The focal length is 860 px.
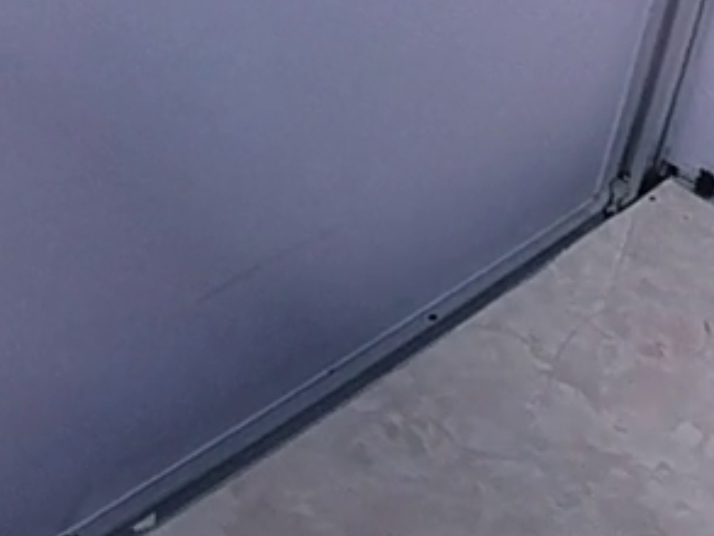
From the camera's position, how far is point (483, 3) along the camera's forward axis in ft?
1.24

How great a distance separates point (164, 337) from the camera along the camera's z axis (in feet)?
1.11

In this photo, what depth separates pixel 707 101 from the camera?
1.759 ft

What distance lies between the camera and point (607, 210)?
560mm

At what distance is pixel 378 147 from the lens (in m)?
0.38

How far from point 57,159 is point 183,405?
0.463 feet

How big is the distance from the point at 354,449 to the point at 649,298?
0.19 metres

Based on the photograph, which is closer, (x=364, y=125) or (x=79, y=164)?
(x=79, y=164)

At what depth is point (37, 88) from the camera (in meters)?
0.24

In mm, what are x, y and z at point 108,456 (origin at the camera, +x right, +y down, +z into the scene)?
(-104, 79, 345)

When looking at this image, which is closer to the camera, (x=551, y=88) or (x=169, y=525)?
(x=169, y=525)

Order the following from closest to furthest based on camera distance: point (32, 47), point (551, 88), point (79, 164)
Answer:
point (32, 47), point (79, 164), point (551, 88)

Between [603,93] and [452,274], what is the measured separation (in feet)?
0.51

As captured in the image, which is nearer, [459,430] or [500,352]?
[459,430]

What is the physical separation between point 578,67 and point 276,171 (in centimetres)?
22.3

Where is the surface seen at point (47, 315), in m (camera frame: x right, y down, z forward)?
(-0.109, 0.017, 0.290)

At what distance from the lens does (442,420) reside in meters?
0.36

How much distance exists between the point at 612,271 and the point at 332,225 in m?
0.17

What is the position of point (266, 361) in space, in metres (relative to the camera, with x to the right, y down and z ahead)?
(-0.041, 0.043, 0.394)

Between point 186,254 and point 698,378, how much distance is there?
244mm

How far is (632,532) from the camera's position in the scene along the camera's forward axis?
317 mm

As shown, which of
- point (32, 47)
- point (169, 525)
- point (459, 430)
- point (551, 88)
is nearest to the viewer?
point (32, 47)

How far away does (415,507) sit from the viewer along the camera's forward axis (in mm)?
321
